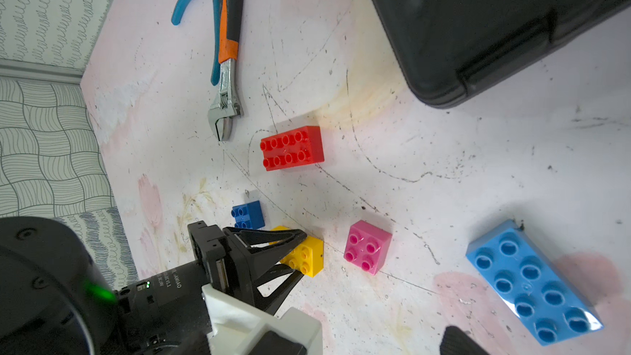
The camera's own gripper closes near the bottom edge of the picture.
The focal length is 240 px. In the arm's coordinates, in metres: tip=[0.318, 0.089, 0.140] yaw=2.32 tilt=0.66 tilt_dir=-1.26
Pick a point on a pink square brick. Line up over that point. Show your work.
Pink square brick: at (366, 246)
Going straight down, the gripper lands at: (415, 244)
Offset right in the image ≈ -0.032 m
Offset up in the image ≈ -0.002 m
Image right, in the arm's axes = (cos(yaw), sin(yaw)) = (cos(2.32), sin(2.32)) = (-0.681, 0.732)
Image up, in the arm's axes = (-sin(yaw), cos(yaw)) = (-0.732, -0.681)
Move = offset right × image right + offset up × image up = -0.032 × (-0.681, 0.732) + (-0.002) × (-0.732, -0.681) = (0.023, -0.022) m
New position = tip + move = (0.318, 0.089) + (0.023, -0.022) = (0.341, 0.067) m
Length of the move = √(0.023² + (-0.022)²) = 0.032 m
Lined up before moving (within 0.02 m)? 0.032 ≥ 0.02, so no
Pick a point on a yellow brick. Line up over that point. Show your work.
Yellow brick: at (313, 251)
Going straight down, the gripper lands at: (415, 244)
Offset right in the image ≈ -0.093 m
Offset up in the image ≈ -0.022 m
Image right, in the arm's axes = (cos(yaw), sin(yaw)) = (cos(2.32), sin(2.32)) = (-0.681, 0.732)
Image up, in the arm's axes = (-sin(yaw), cos(yaw)) = (-0.732, -0.681)
Move = offset right × image right + offset up × image up = -0.093 × (-0.681, 0.732) + (-0.022) × (-0.732, -0.681) = (0.079, -0.053) m
New position = tip + move = (0.318, 0.089) + (0.079, -0.053) = (0.397, 0.036) m
Length of the move = √(0.079² + (-0.053)²) = 0.095 m
Lined up before moving (within 0.02 m)? 0.095 ≥ 0.02, so no
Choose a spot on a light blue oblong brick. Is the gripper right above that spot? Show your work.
Light blue oblong brick: at (533, 281)
Going straight down, the gripper lands at: (415, 244)
Offset right in the image ≈ 0.072 m
Offset up in the image ≈ 0.000 m
Image right, in the arm's axes = (cos(yaw), sin(yaw)) = (cos(2.32), sin(2.32)) = (-0.681, 0.732)
Image up, in the arm's axes = (-sin(yaw), cos(yaw)) = (-0.732, -0.681)
Move = offset right × image right + offset up × image up = 0.072 × (-0.681, 0.732) + 0.000 × (-0.732, -0.681) = (-0.049, 0.053) m
New position = tip + move = (0.318, 0.089) + (-0.049, 0.053) = (0.269, 0.142) m
Length of the move = √((-0.049)² + 0.053²) = 0.072 m
Lined up (within 0.02 m)? 0.072 ≥ 0.02, so no
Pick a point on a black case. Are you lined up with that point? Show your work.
Black case: at (485, 37)
Going straight down, the gripper lands at: (415, 244)
Offset right in the image ≈ 0.038 m
Offset up in the image ≈ 0.110 m
Image right, in the arm's axes = (cos(yaw), sin(yaw)) = (cos(2.32), sin(2.32)) = (-0.681, 0.732)
Image up, in the arm's axes = (-sin(yaw), cos(yaw)) = (-0.732, -0.681)
Move = offset right × image right + offset up × image up = 0.038 × (-0.681, 0.732) + 0.110 × (-0.732, -0.681) = (-0.106, -0.047) m
New position = tip + move = (0.318, 0.089) + (-0.106, -0.047) = (0.212, 0.042) m
Length of the move = √((-0.106)² + (-0.047)²) = 0.116 m
Lined up (within 0.02 m)? 0.116 ≥ 0.02, so no
